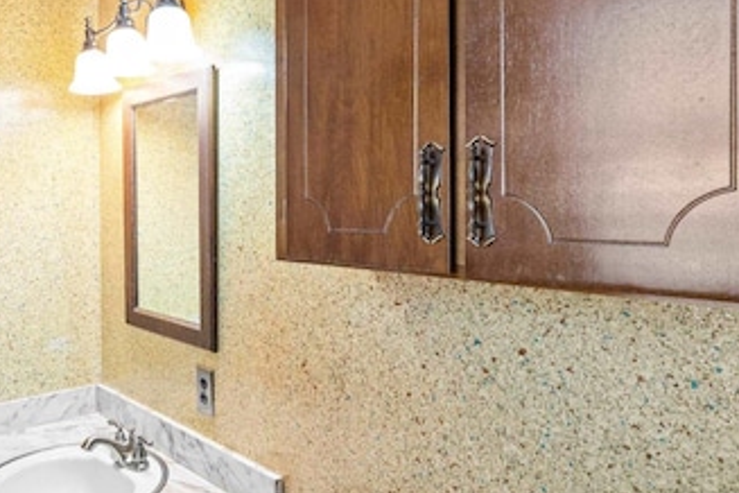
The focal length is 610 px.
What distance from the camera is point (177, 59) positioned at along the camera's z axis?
1478 mm

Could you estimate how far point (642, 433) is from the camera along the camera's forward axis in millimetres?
898

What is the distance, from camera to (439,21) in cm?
79

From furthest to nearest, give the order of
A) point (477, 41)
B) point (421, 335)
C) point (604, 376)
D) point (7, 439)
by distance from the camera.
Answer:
point (7, 439) > point (421, 335) > point (604, 376) > point (477, 41)

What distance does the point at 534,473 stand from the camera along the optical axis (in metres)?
0.99

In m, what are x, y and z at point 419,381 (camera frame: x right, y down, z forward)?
(0.08, 0.24, 1.13)

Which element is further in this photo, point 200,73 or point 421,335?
point 200,73

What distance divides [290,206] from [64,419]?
1.37 metres

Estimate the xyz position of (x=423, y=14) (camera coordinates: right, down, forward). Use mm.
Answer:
(61, -294, 805)

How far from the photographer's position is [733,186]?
60cm

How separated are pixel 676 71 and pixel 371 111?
0.36 metres

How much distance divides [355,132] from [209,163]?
0.71m

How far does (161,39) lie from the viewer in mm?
1434

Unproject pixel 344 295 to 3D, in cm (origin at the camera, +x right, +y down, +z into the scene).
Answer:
(-6, 10, 125)

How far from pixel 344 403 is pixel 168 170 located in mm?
838

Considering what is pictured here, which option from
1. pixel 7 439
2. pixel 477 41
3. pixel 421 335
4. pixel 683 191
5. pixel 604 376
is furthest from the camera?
pixel 7 439

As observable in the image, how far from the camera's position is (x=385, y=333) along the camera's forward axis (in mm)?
1180

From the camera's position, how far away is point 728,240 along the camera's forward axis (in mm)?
608

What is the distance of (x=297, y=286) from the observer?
1.33 metres

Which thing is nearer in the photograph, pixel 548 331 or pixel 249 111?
pixel 548 331

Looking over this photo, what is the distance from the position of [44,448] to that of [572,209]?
1596 mm

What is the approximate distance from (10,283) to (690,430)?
5.74 feet

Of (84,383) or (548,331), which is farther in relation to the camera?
(84,383)
